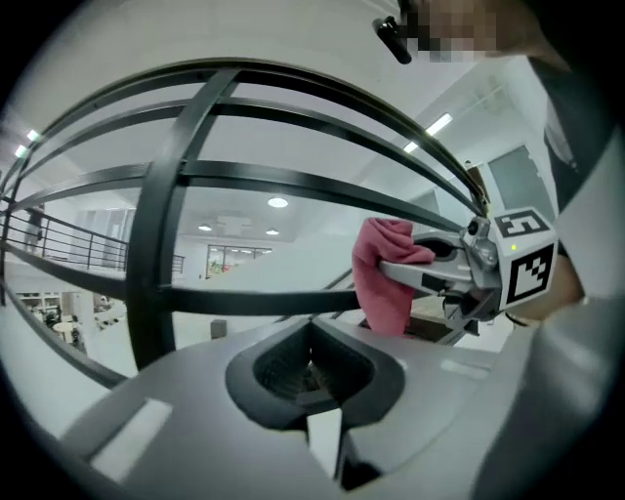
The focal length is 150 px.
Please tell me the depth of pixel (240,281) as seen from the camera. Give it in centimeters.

138.9

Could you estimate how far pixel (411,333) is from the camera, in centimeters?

111.0

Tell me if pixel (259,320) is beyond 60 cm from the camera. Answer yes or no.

Yes.

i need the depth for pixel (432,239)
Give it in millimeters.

158

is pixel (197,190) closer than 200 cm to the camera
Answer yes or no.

No.

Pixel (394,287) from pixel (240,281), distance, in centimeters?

148.7

